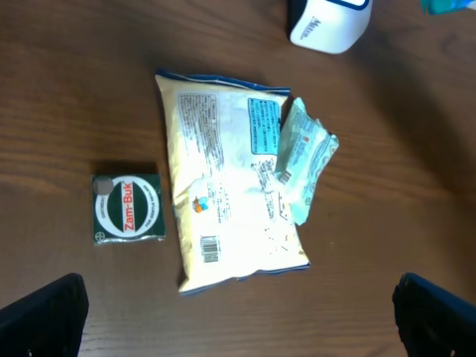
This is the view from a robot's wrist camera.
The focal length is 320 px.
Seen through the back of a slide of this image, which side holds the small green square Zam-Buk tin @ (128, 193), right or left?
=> right
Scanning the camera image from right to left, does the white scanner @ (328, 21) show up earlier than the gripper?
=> yes
